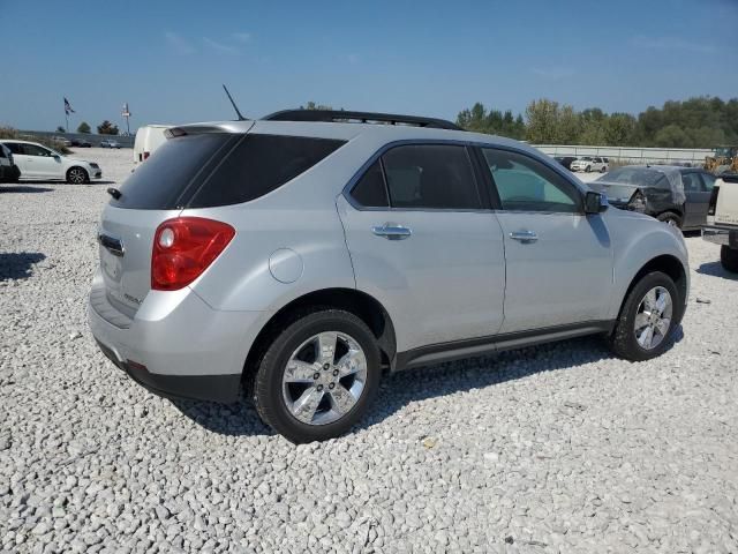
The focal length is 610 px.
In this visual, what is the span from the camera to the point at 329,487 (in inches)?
120

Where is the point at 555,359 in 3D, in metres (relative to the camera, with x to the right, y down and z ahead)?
(1.54, 0.68, 5.03)

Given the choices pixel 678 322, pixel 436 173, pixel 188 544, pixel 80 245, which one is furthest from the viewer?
pixel 80 245

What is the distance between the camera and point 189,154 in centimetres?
336

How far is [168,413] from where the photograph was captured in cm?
376

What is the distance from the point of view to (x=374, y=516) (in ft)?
9.33

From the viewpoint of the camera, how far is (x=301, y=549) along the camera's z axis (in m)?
2.59

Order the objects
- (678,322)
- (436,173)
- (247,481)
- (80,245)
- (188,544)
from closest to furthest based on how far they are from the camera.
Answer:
(188,544)
(247,481)
(436,173)
(678,322)
(80,245)

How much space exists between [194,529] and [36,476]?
36.9 inches

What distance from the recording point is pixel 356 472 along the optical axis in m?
3.21

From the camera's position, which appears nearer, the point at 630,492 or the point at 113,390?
the point at 630,492

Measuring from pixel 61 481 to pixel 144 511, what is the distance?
0.52 metres

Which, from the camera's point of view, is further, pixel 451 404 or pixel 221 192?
pixel 451 404

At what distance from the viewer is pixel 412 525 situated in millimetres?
2783

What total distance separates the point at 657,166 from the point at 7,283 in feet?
38.9

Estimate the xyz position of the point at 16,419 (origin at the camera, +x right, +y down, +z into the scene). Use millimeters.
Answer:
(-2074, 838, 3572)

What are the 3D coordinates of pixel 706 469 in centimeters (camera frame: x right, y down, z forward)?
(186, 106, 334)

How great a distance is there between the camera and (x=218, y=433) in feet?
11.7

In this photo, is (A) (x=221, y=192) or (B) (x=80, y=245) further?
(B) (x=80, y=245)

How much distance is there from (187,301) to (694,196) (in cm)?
1207

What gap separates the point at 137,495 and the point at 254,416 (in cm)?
100

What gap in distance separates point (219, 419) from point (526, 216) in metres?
2.40

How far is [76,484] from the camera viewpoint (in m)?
2.96
